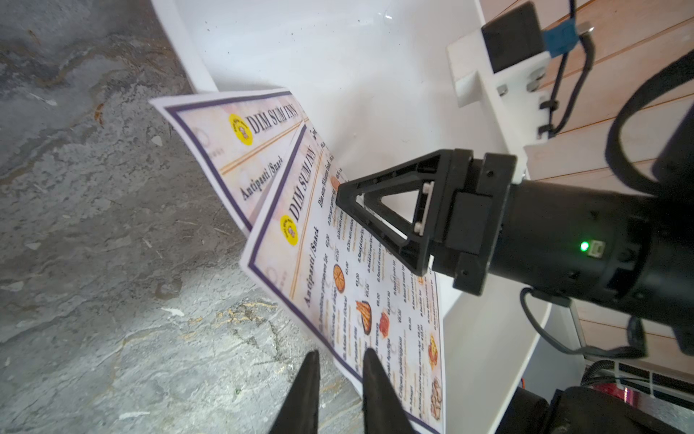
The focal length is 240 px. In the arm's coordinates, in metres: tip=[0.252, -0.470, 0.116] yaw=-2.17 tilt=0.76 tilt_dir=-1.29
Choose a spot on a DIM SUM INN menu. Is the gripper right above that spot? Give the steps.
DIM SUM INN menu: pixel (360, 303)
Spot straight below the gripper: (331, 352)
Gap right in the image ≈ 0.028 m
Gap up in the image ≈ 0.013 m
Image right, in the arm's axes = (cos(yaw), sin(yaw)) = (cos(-2.17), sin(-2.17)) = (-0.564, -0.826)
Image up, in the arm's axes = (-sin(yaw), cos(yaw)) = (0.826, -0.564)
Move = gap right × image right + gap up × image up = 0.028 × (-0.564, -0.826) + 0.013 × (0.826, -0.564) = (-0.005, -0.030) m
Goal = tip + move = (0.252, -0.470) + (-0.005, -0.030) = (0.247, -0.500) m
Distance to move = √((-0.005)² + (-0.030)²) = 0.030 m
Lined up (within 0.02 m)? 0.030 ≥ 0.02, so no
